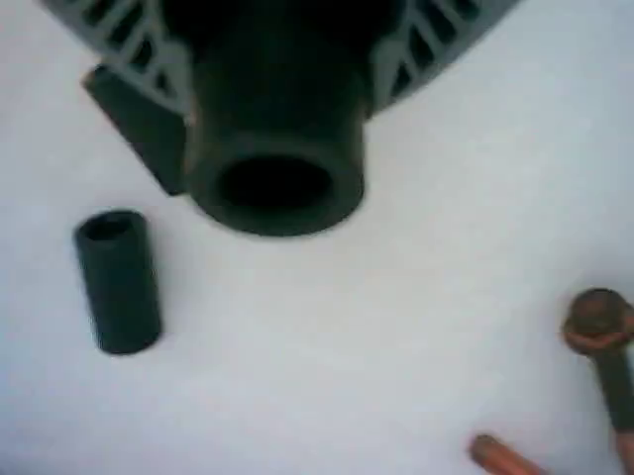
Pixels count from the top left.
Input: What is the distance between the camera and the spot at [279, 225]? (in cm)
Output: roughly 8.5 centimetres
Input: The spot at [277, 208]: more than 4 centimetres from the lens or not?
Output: yes
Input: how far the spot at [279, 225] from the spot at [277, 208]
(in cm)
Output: roughly 0.3 centimetres
